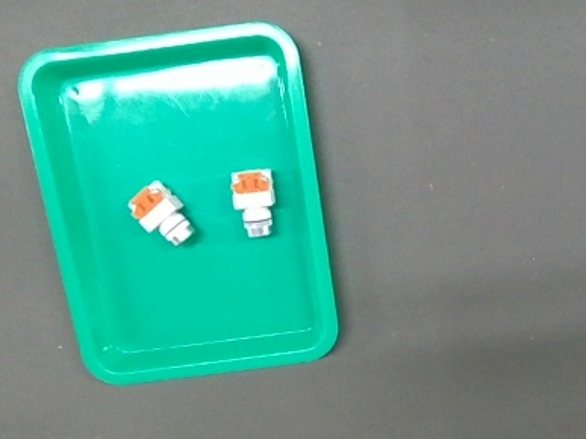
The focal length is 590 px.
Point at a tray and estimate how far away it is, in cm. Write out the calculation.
Position in the image: (185, 109)
Edge pixels: (154, 36), (202, 373)
Span in the image = √((202 − 154)² + (373 − 36)²) = 340 px
Actual span ≈ 33.1 cm
Distance = focal length × actual span ÷ span in the image = 590 × 33.1 ÷ 340 = 57.4 cm
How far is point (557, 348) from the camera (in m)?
0.633
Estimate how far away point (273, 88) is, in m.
0.571
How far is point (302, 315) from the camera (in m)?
0.616
